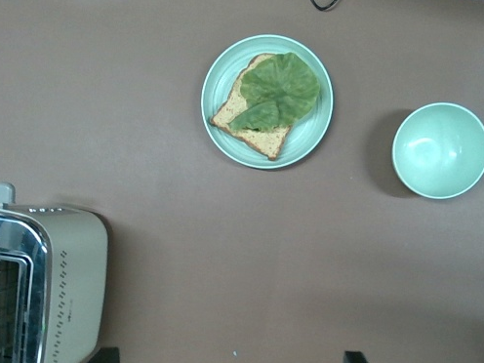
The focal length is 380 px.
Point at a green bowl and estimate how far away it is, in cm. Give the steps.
Position in the image: (439, 151)
Edge pixels: (406, 185), (476, 116)
Size in pixels = sqrt((476 - 406)^2 + (185 - 116)^2) = 98 px
True size: about 13.4 cm
Depth = focal length * true size / size in pixels = 380 * 13.4 / 98 = 52.0 cm
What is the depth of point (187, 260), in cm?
61.4
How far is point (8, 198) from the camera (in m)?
0.496
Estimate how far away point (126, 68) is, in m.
0.598
